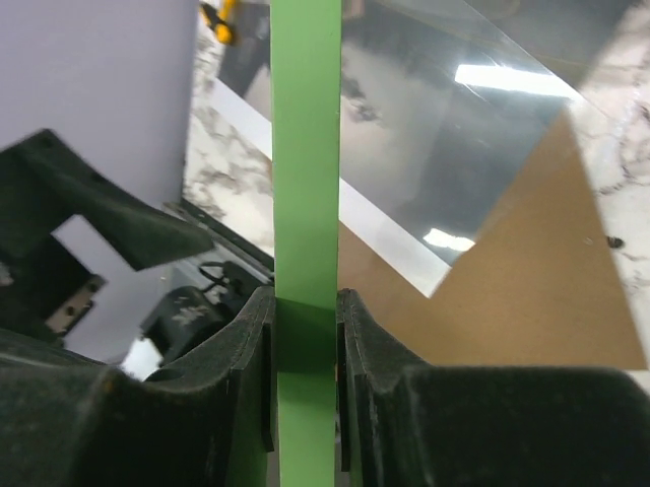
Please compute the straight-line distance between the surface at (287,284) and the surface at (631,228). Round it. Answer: 25 centimeters.
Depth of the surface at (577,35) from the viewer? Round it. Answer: 26 centimeters.
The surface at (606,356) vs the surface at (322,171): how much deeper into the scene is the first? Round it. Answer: 15 centimeters.
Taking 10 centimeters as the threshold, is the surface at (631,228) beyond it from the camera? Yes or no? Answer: Yes.
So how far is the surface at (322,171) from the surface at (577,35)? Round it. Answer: 24 centimeters.
